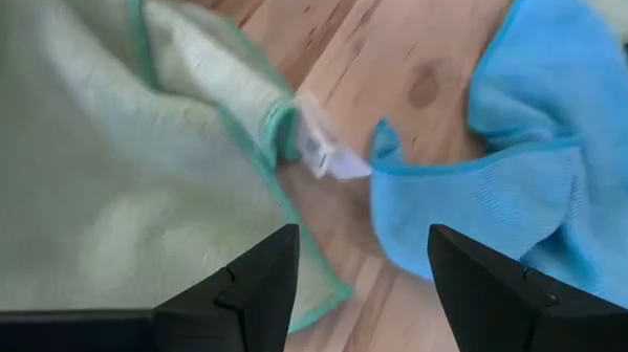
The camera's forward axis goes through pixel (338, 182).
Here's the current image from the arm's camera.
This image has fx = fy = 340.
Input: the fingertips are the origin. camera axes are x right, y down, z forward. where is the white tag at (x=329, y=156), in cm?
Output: [-1.4, -3.1, 5.3]
